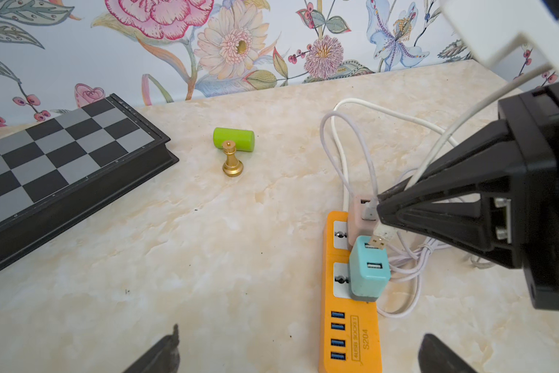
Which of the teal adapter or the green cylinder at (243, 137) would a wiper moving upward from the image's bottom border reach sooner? the teal adapter
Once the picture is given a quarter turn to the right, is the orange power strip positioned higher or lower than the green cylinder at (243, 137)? lower
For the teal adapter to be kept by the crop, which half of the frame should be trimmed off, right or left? left
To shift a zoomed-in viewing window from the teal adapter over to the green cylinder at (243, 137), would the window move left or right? left
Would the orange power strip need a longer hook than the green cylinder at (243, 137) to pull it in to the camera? no
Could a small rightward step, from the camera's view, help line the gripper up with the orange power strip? yes
